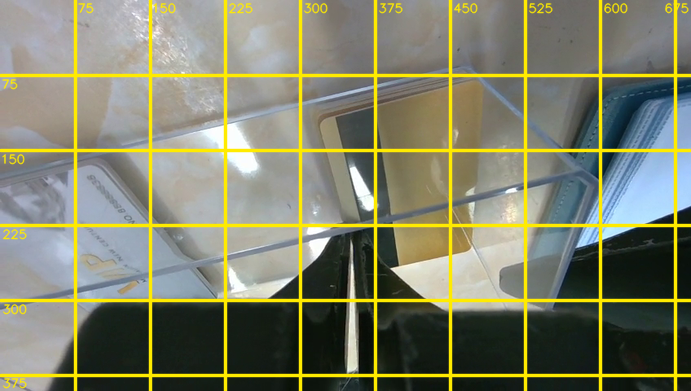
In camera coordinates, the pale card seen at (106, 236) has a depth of 147 mm.
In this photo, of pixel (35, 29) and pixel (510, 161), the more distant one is pixel (510, 161).
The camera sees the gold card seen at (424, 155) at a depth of 130 mm.
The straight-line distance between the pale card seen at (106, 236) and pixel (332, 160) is 103 mm.
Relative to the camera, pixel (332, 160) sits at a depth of 128 mm.
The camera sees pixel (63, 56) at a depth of 101 mm.
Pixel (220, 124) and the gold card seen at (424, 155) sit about 73 mm from each other.
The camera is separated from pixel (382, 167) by 130 mm.
